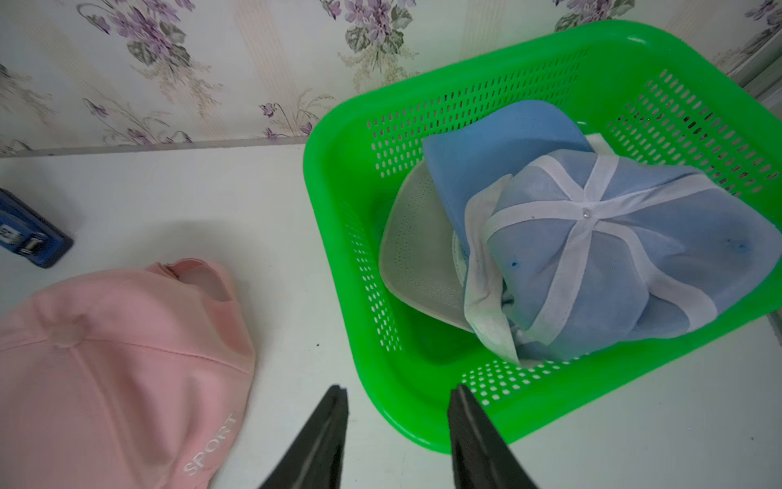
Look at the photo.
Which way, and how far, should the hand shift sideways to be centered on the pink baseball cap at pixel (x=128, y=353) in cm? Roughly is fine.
18cm left.
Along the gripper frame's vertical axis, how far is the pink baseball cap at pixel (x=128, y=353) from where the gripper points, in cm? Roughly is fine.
5cm down.
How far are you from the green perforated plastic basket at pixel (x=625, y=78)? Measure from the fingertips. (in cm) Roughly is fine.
Approx. 37cm.
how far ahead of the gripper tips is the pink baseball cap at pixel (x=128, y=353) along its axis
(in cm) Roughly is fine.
Approx. 7cm.
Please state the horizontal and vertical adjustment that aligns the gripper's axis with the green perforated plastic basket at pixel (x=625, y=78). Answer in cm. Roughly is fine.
24cm right; 10cm up.
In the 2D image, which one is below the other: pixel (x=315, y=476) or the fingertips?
Pixel (x=315, y=476).
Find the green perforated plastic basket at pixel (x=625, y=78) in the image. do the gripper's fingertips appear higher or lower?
Lower.
